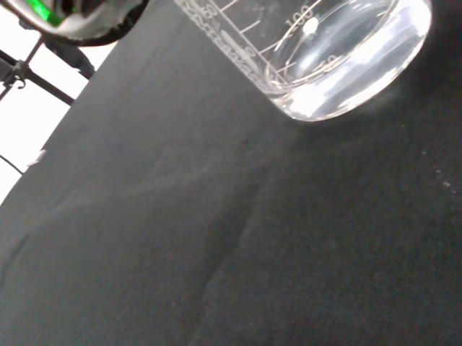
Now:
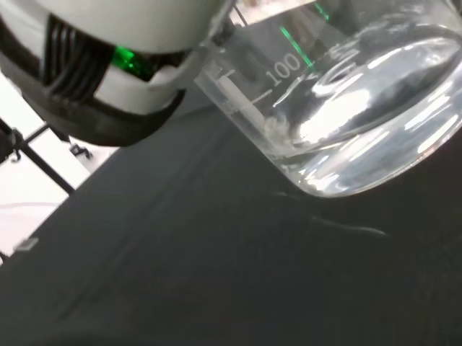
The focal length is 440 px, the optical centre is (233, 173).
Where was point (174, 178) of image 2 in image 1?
[158, 51]
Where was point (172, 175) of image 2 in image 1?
[156, 50]
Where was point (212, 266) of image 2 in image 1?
[184, 110]
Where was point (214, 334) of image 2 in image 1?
[180, 168]
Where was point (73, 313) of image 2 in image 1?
[66, 197]
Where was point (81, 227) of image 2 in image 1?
[79, 126]
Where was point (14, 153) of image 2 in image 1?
[19, 81]
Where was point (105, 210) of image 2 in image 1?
[99, 105]
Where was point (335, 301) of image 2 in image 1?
hidden
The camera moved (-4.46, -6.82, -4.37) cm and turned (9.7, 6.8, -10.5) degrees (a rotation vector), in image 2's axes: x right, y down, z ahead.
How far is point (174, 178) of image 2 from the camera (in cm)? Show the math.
In image 1: (158, 51)
Lens distortion: small
Without the rotation = (158, 51) rotated by (-9.7, -6.8, 10.5) degrees = (123, 110)
Disparity in y = 110 − 178 = -68 px
Pixels from centre = 110 − 173 = -63 px
Depth = (focal length × move down − pixels from centre × move ahead) / disparity = (440 × (-6.82) − (-63) × (-4.37)) / (-68) = (-3000.8 − 275.31) / (-68) = -3276.11 / (-68) = 48.2 cm
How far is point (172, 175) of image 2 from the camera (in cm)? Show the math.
In image 1: (156, 50)
Lens distortion: small
Without the rotation = (156, 50) rotated by (-9.7, -6.8, 10.5) degrees = (122, 109)
Disparity in y = 109 − 175 = -66 px
Pixels from centre = 109 − 173 = -64 px
Depth = (focal length × move down − pixels from centre × move ahead) / disparity = (440 × (-6.82) − (-64) × (-4.37)) / (-66) = (-3000.8 − 279.68) / (-66) = -3280.48 / (-66) = 49.7 cm
